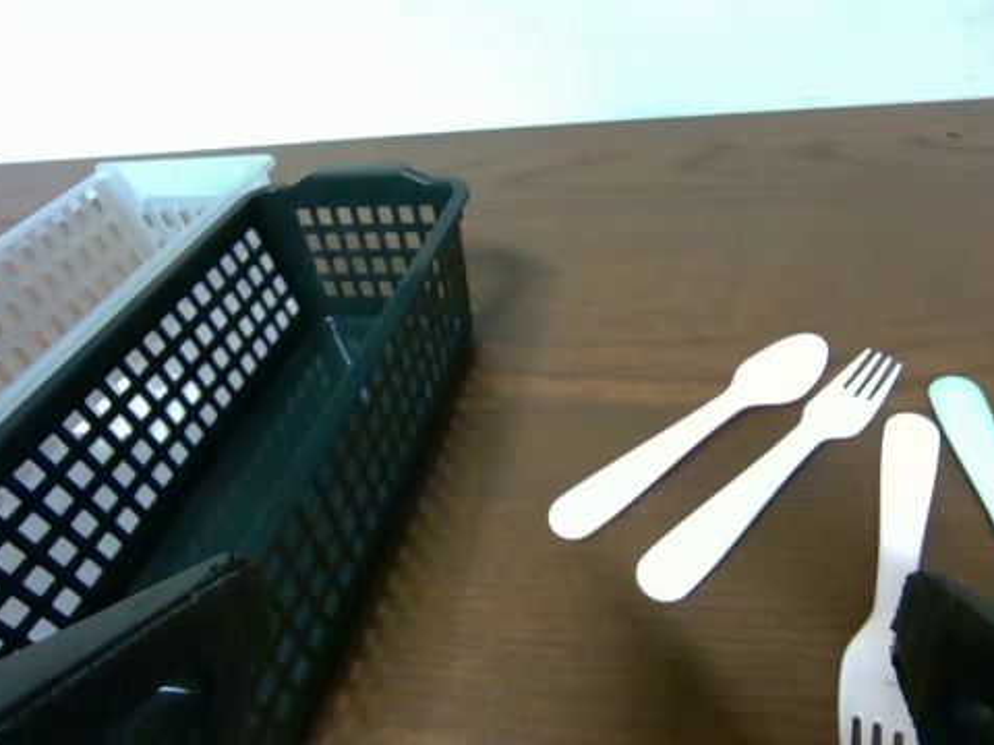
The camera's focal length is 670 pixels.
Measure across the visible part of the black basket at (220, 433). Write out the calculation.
Physical size ≈ 13.5 cm
Opposite edges: (52, 377), (388, 521)
Size in the image = √((388 − 52)² + (521 − 377)²) = 366 px
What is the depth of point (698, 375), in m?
0.34
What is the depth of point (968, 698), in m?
0.08
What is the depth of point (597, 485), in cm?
29.3
